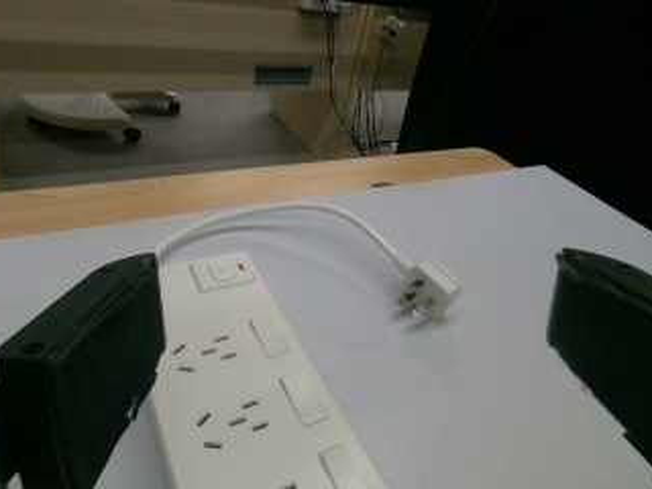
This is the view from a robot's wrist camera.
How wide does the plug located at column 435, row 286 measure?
The plug located at column 435, row 286 has a width of 1.4 inches.
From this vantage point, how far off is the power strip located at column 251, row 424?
The camera sees the power strip located at column 251, row 424 at a depth of 8.2 inches.
